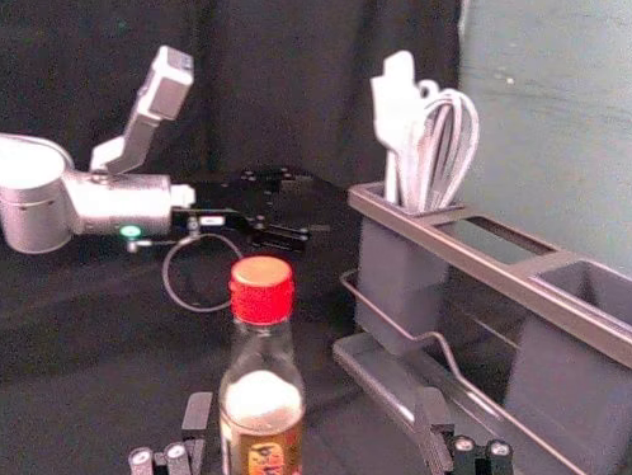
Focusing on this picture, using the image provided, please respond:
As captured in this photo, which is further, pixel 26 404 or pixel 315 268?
pixel 315 268

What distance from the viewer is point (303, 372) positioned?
0.438m

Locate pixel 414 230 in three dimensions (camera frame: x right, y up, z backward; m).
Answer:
(0.064, 0.005, -0.334)

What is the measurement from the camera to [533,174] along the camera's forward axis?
0.896m

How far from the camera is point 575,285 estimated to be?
0.971 ft

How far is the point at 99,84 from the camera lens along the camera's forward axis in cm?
75.3

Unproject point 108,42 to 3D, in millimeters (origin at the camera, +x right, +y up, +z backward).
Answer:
(-317, 298, -732)

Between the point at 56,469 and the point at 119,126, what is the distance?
0.597m

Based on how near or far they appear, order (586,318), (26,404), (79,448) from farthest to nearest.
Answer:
(26,404) → (79,448) → (586,318)

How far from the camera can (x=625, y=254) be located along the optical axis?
0.801 meters

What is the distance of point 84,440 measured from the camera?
35.1 cm

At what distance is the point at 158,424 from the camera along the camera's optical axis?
0.369 meters

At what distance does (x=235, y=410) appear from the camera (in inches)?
9.73

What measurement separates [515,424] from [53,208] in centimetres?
38.1

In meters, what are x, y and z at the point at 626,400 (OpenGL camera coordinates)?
(0.144, -0.076, -0.245)

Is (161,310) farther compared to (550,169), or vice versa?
(550,169)

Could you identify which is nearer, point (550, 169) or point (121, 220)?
point (121, 220)

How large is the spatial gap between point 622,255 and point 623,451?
630 millimetres

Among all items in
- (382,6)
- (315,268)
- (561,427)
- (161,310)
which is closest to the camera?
(561,427)

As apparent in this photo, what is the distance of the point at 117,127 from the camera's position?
0.795 meters

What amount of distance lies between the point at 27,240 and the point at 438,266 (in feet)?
1.129

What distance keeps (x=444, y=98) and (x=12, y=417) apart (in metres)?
0.391

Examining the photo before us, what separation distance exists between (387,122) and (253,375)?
0.201 m
